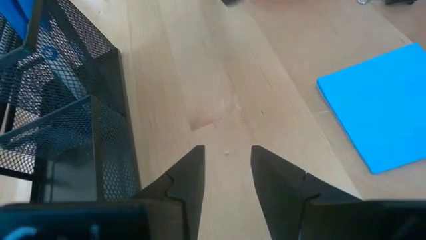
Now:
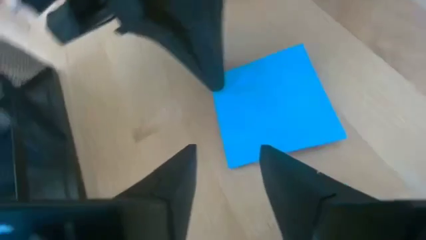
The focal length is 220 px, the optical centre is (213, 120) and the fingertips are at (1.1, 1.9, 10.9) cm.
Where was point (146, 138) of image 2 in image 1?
[203, 128]
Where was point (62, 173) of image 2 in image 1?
[119, 151]
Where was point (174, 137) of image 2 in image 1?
[231, 132]
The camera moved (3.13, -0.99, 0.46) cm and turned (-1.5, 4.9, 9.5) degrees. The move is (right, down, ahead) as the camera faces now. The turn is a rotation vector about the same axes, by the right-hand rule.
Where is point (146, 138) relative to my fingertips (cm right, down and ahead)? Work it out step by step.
Same point in image 1: (203, 128)
Lens distortion: small
Without the rotation = (203, 128) rotated by (1.5, -4.9, -9.5) degrees = (185, 125)
Disparity in x = 185 − 146 = 39 px
Pixels from centre = 185 − 213 = -28 px
Depth = (focal length × move right − pixels from centre × move ahead) / disparity = (220 × 3.13 − (-28) × 0.46) / 39 = (688.6 − (-12.88)) / 39 = 701.48 / 39 = 18.0 cm
Right of the camera = (x − centre x) × depth / focal length = (146 − 213) × 18.0 / 220 = -5.5 cm
Down from the camera = (y − centre y) × depth / focal length = (138 − 120) × 18.0 / 220 = 1.5 cm
From the fingertips = (right, down, depth) − fingertips = (-5.5, 1.5, 18.0) − (1.1, 1.9, 10.9) = (-6.6, -0.4, 7.1) cm
Between the fingers? no
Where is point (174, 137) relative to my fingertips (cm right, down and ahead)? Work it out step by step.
Same point in image 1: (231, 132)
Lens distortion: small
Without the rotation = (231, 132) rotated by (1.5, -4.9, -9.5) degrees = (213, 125)
Disparity in x = 213 − 174 = 39 px
Pixels from centre = 213 − 213 = 0 px
Depth = (focal length × move right − pixels from centre × move ahead) / disparity = (220 × 3.13 − 0 × 0.46) / 39 = (688.6 − 0) / 39 = 688.6 / 39 = 17.7 cm
Right of the camera = (x − centre x) × depth / focal length = (174 − 213) × 17.7 / 220 = -3.1 cm
Down from the camera = (y − centre y) × depth / focal length = (137 − 120) × 17.7 / 220 = 1.4 cm
From the fingertips = (right, down, depth) − fingertips = (-3.1, 1.4, 17.7) − (1.1, 1.9, 10.9) = (-4.2, -0.5, 6.8) cm
Between the fingers? no
